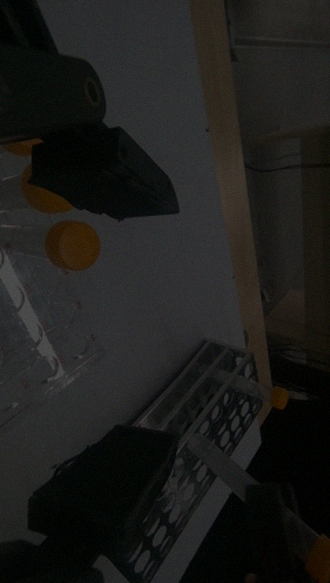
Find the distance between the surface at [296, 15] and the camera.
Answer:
183.9 centimeters
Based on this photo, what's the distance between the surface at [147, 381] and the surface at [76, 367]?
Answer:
16.8 centimeters
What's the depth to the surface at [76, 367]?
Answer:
19.1 centimeters
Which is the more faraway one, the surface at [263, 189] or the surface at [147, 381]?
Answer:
The surface at [263, 189]
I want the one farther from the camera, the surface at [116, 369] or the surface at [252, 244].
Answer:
The surface at [252, 244]
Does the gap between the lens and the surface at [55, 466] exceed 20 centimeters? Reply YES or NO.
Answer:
YES
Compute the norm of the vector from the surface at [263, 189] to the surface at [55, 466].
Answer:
193.1 centimeters
